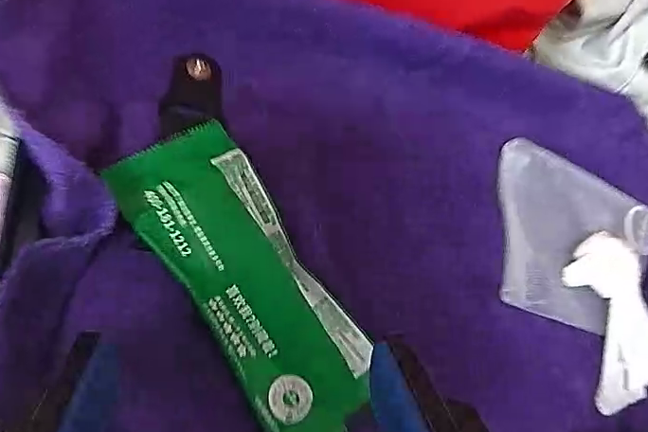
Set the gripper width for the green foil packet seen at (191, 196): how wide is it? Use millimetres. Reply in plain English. A grasp on the green foil packet seen at (191, 196) requires a jaw opening of about 40 mm.
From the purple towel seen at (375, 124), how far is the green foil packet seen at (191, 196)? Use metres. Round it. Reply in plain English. The Euclidean distance from the purple towel seen at (375, 124) to the green foil packet seen at (191, 196) measures 0.10 m.
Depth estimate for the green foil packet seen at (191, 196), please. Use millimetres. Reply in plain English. The camera sees the green foil packet seen at (191, 196) at a depth of 210 mm.
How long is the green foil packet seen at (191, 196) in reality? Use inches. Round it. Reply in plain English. Physically, the green foil packet seen at (191, 196) is about 5 in in length.
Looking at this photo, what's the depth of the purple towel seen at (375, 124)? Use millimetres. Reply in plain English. The purple towel seen at (375, 124) has a depth from the camera of 260 mm.
